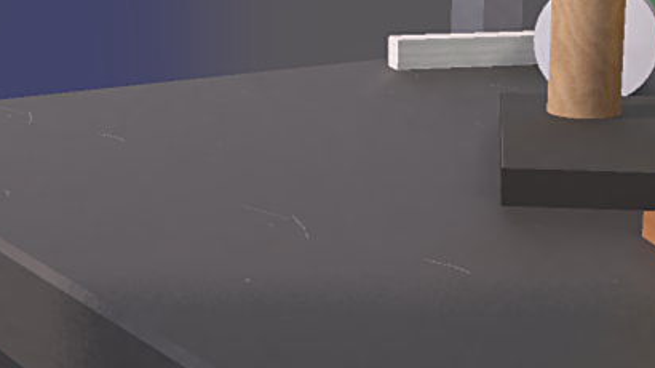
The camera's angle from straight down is 76 degrees.
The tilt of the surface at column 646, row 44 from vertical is 0 degrees.
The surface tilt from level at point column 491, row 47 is 90 degrees.
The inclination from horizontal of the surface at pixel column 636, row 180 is 88 degrees.
